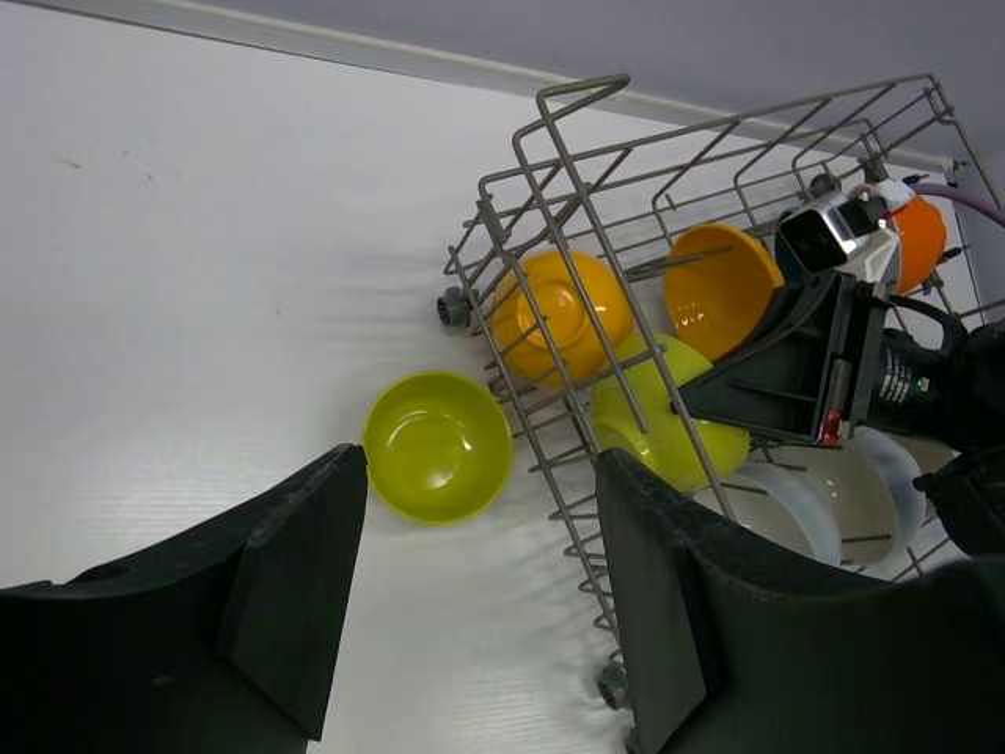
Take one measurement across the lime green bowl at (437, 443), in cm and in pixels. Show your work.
Real size: about 11.2 cm
Opposite edges: (425, 372), (452, 522)
Size in pixels = sqrt((452 - 425)^2 + (522 - 372)^2) = 152 px
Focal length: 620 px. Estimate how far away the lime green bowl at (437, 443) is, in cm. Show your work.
Depth = focal length * real size / size in pixels = 620 * 11.2 / 152 = 45.7 cm
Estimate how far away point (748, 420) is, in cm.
35.3
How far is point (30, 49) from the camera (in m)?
0.466
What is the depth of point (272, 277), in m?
0.486
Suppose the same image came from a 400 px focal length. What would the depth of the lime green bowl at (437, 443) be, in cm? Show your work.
Depth = focal length * real size / size in pixels = 400 * 11.2 / 152 = 29.5 cm
